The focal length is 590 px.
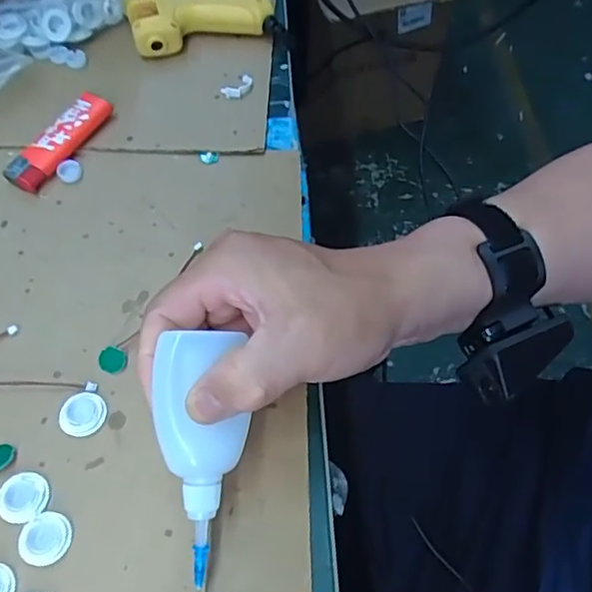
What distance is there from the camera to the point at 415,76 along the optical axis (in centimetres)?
125.4

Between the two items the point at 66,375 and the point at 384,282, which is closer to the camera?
the point at 384,282

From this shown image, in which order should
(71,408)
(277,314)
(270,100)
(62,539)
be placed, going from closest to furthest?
(277,314) → (62,539) → (71,408) → (270,100)

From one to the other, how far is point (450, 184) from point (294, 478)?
3.704 feet

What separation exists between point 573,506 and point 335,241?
90.6 centimetres

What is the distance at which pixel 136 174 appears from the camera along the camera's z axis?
15.22 inches

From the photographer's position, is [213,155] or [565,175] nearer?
[565,175]

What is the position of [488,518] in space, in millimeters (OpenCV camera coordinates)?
(133, 153, 397)

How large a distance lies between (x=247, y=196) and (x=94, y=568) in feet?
0.74

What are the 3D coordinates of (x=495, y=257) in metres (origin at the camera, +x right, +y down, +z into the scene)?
(0.102, -0.020, 0.293)

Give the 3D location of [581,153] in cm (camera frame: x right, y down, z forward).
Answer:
(17.3, -8.6, 34.6)

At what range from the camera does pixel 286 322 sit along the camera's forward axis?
242 mm

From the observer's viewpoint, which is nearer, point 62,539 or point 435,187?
point 62,539

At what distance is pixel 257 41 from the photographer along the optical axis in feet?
1.48

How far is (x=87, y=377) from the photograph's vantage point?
0.32 meters

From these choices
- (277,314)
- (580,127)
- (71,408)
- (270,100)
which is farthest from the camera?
(580,127)

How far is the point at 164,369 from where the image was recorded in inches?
10.17

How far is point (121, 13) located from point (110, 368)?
29.0 cm

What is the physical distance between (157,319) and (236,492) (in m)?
0.10

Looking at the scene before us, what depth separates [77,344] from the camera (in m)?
0.33

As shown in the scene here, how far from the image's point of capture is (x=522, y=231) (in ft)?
0.99

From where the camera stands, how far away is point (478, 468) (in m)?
0.42
